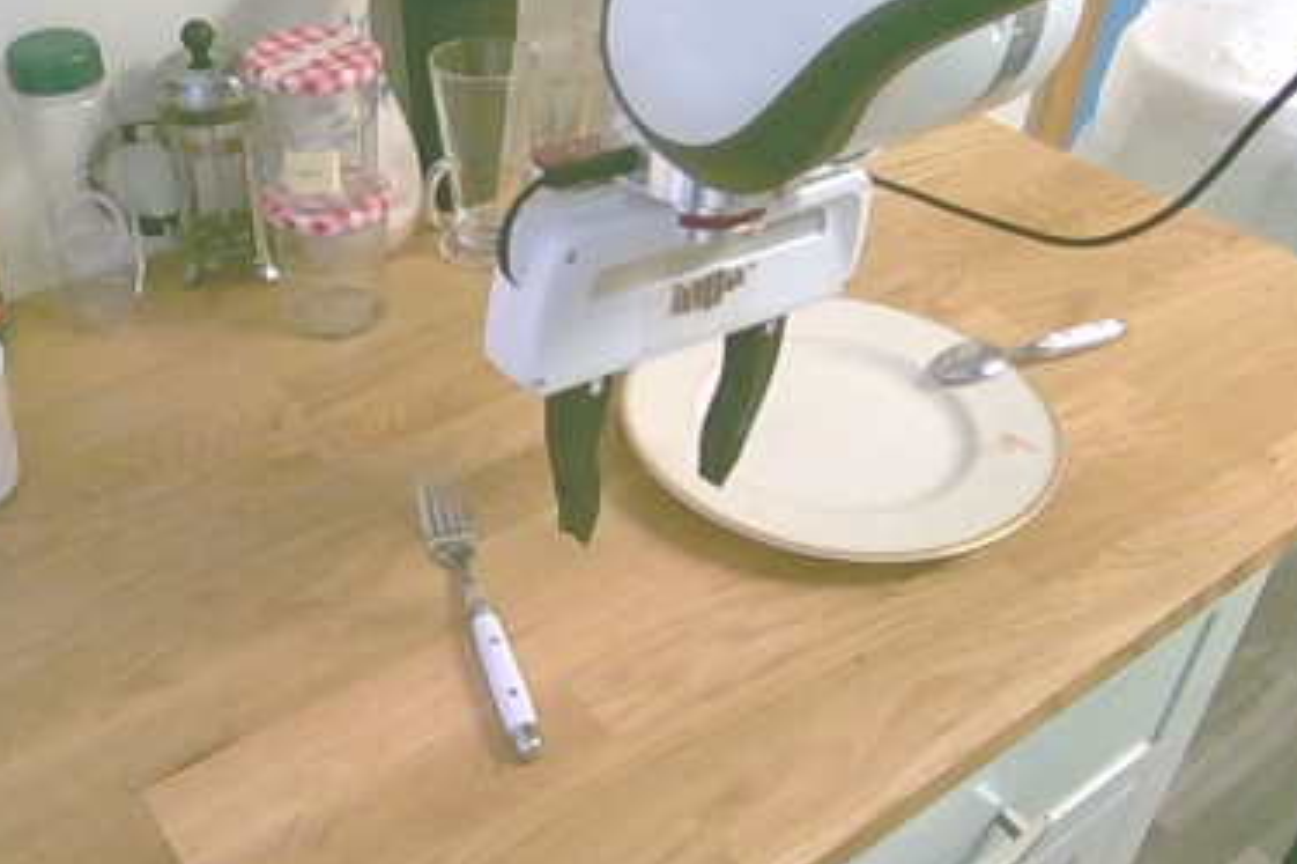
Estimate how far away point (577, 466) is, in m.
0.625
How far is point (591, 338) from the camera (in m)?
0.569
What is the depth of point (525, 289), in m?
0.545
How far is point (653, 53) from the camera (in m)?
0.410
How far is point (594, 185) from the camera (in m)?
0.550
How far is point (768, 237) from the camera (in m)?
0.607
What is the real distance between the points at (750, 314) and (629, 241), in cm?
9.5
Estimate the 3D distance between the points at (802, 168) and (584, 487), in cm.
24.9
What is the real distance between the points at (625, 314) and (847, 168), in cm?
11.7
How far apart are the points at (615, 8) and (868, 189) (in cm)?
23.7
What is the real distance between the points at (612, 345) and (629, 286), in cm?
2.7
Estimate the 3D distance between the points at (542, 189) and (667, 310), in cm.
9.0
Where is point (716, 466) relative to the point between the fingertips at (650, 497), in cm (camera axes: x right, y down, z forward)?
3.5, -1.5, 1.4
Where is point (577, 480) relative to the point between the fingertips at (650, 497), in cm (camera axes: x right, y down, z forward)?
-4.0, -1.1, -4.4
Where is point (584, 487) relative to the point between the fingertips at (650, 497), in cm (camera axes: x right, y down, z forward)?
-3.7, -0.8, -4.8
